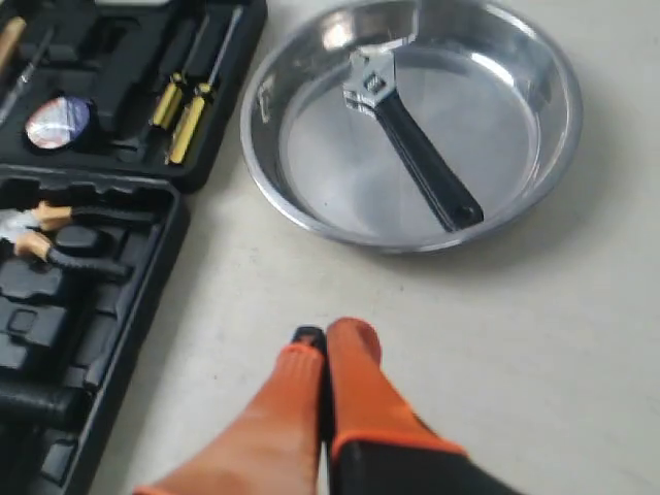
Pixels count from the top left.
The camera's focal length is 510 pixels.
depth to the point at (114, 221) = 36 cm
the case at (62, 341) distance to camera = 32 cm
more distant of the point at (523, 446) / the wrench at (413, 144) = The wrench at (413, 144)
